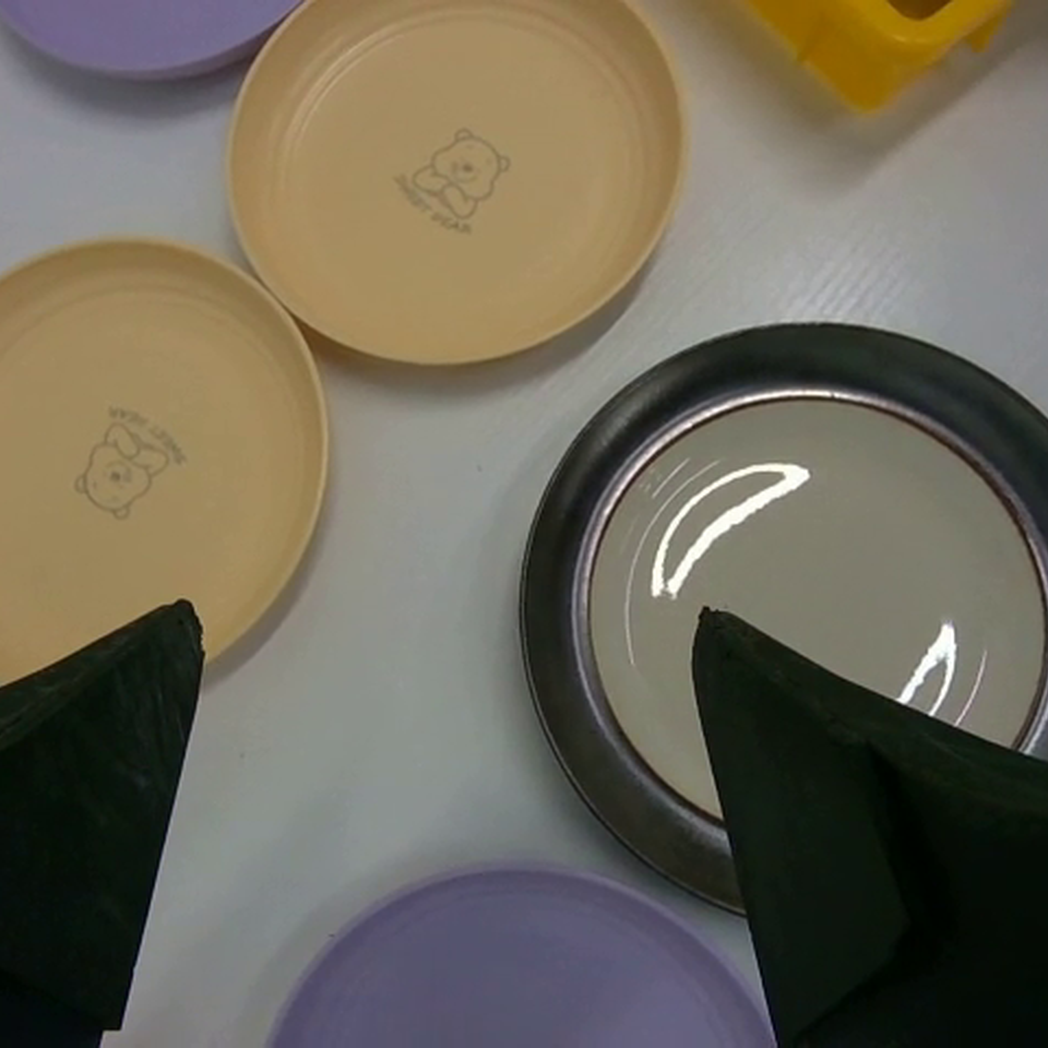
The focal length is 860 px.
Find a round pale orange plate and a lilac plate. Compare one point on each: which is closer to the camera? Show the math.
Round pale orange plate: pixel (455, 169), depth ~ 38.6 cm
Lilac plate: pixel (518, 955), depth ~ 32.2 cm
Depths: 32.2 < 38.6
Closer to the camera: lilac plate
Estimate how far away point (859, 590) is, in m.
0.336
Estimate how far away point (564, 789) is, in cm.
33.7
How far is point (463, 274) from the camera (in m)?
0.376
